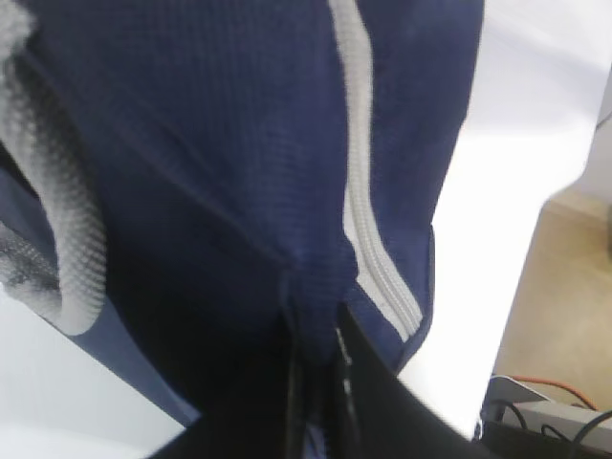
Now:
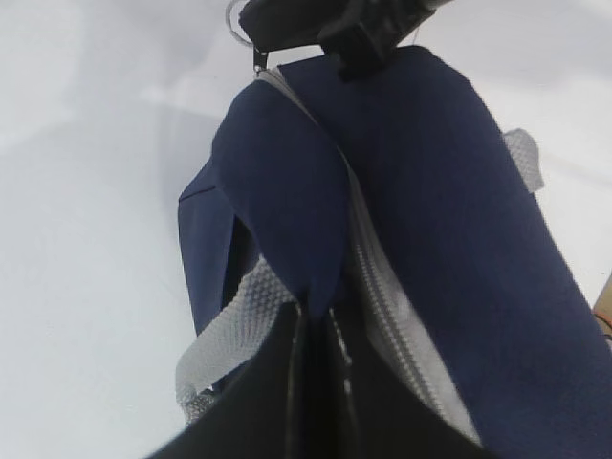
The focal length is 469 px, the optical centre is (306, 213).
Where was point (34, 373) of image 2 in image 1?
out of view
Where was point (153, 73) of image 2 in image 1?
out of view
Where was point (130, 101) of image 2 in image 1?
out of view
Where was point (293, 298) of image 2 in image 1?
moved
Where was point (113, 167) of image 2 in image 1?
out of view
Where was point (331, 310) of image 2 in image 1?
on the gripper
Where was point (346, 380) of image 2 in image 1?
on the gripper
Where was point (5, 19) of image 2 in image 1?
out of view
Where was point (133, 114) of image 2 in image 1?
out of view
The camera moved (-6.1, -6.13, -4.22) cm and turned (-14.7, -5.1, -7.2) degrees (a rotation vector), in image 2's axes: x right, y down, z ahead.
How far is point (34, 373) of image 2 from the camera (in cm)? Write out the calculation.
Match in image 1: out of view, so can't triangulate
Depth ≈ 32.5 cm
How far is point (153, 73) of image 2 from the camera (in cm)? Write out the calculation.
Match in image 1: out of view, so can't triangulate
Depth ≈ 36.8 cm
